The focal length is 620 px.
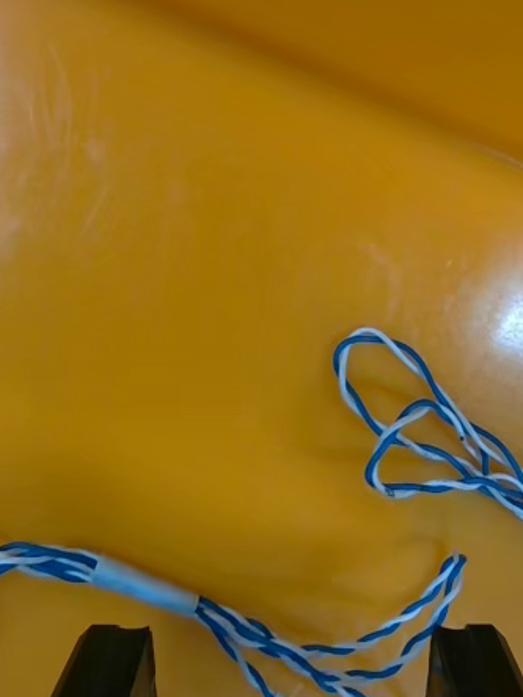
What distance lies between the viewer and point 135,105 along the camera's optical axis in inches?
4.29

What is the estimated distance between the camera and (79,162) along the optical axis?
0.110m

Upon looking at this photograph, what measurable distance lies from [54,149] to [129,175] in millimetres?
13

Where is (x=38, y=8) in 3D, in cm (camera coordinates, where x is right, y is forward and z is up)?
(-3.8, 10.6, 5.8)

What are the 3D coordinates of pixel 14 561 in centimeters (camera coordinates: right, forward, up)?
(-4.7, 12.0, -4.0)

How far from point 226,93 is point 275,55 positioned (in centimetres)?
1.1

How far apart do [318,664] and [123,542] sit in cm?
4.8

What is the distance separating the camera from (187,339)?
0.379 ft

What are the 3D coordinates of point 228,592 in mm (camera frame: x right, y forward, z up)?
(-7, 124, -49)

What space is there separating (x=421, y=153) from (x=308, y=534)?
7.6cm

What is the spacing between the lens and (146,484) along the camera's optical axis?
4.70 inches

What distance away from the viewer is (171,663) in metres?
0.126

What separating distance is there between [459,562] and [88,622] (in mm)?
75

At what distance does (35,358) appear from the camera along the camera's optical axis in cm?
11.5

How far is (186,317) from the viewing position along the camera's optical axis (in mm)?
115

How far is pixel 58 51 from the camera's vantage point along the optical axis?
107mm

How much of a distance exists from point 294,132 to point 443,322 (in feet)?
0.147

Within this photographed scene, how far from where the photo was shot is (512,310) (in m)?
0.117
